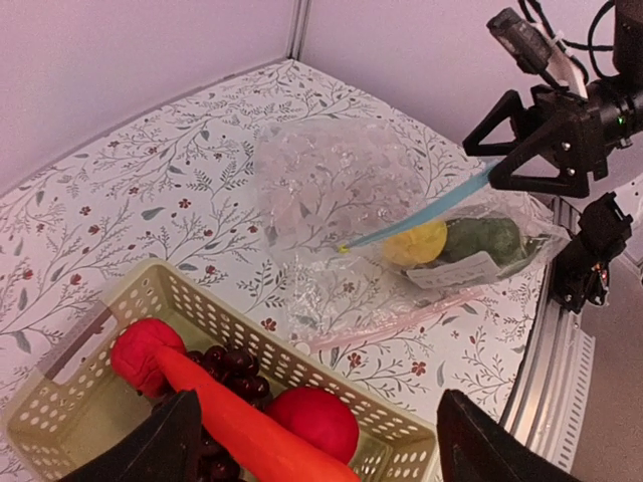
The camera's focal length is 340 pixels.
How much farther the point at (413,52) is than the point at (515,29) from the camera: 0.464 metres.
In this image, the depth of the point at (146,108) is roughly 0.548 metres.
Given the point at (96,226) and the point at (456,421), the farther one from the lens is the point at (96,226).
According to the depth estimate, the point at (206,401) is 0.198 metres from the camera.
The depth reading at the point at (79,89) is 0.417 metres.
